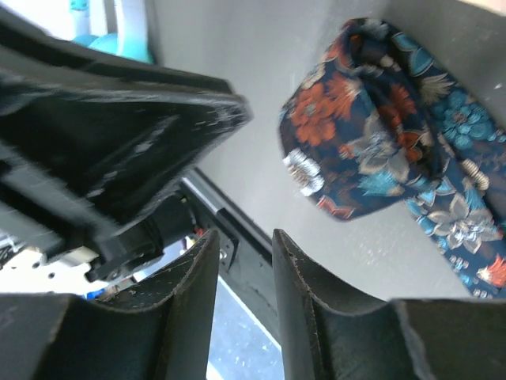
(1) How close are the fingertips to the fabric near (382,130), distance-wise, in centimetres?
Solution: Approximately 7.9 centimetres.
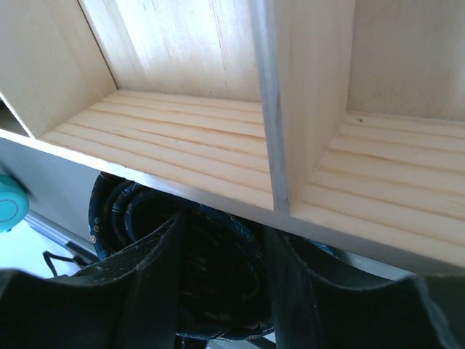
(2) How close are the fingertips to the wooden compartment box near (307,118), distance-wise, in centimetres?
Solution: Approximately 9.9 centimetres.
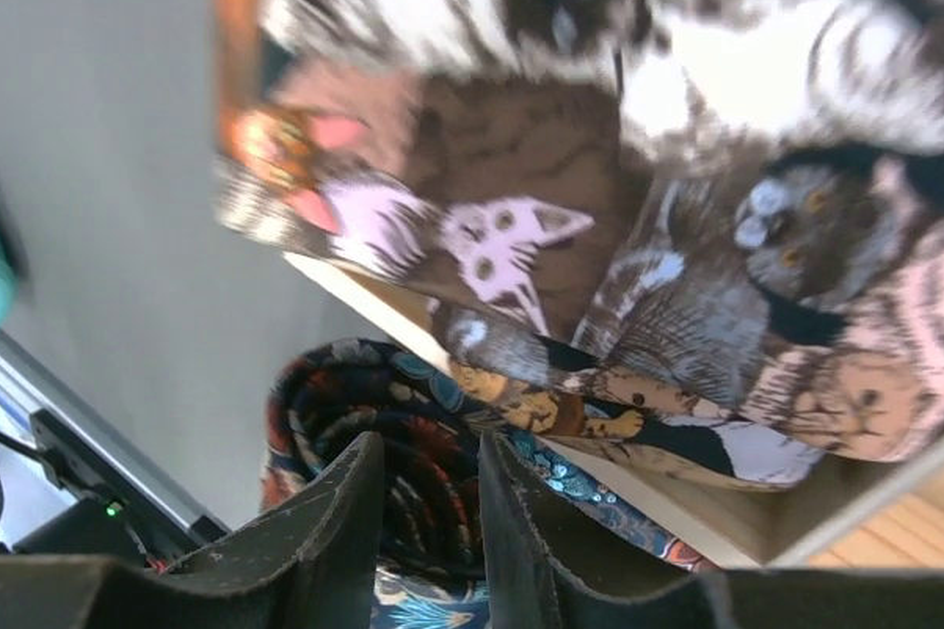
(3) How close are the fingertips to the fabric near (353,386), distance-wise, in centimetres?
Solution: Approximately 4.7 centimetres.
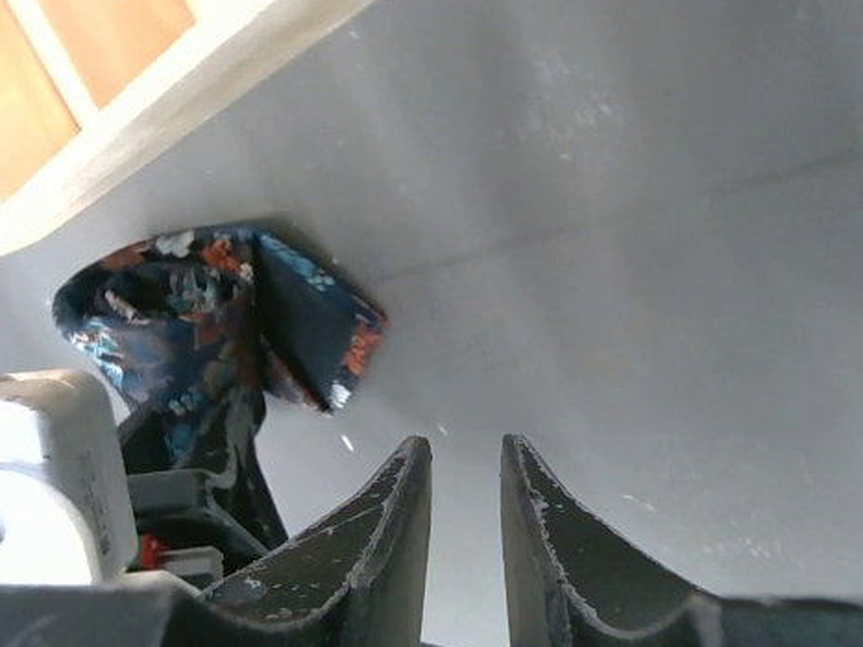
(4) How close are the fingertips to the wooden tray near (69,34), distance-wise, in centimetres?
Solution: Approximately 17.0 centimetres.
